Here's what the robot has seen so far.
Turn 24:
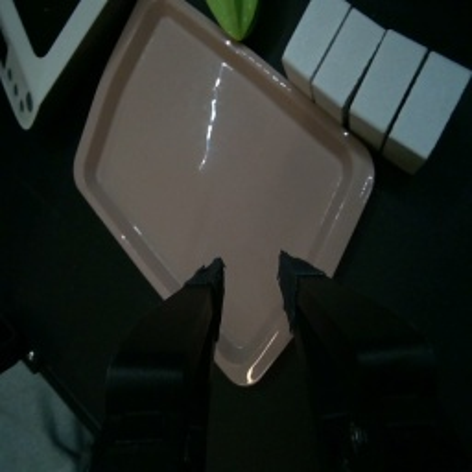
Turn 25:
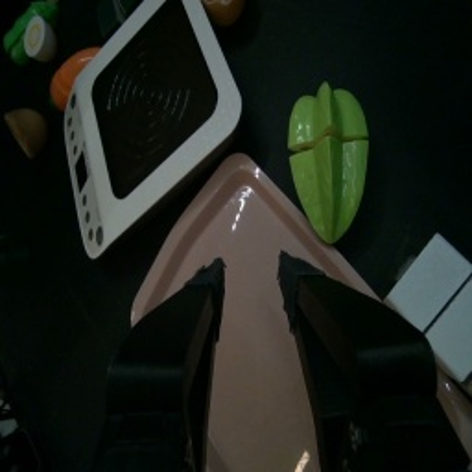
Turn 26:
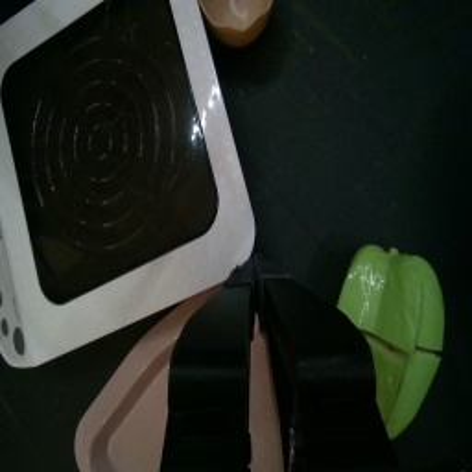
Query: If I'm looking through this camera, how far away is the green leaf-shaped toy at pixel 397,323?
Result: 0.124 m.
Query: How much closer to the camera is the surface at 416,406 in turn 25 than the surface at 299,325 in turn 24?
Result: 0.051 m.
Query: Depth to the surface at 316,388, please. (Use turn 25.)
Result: 0.107 m.
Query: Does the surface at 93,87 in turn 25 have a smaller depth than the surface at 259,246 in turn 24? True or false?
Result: False.
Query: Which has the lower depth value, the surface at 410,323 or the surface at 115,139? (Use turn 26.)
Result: The surface at 410,323.
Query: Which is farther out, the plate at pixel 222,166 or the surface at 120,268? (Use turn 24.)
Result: The surface at 120,268.
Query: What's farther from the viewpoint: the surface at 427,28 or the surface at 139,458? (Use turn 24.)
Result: The surface at 427,28.
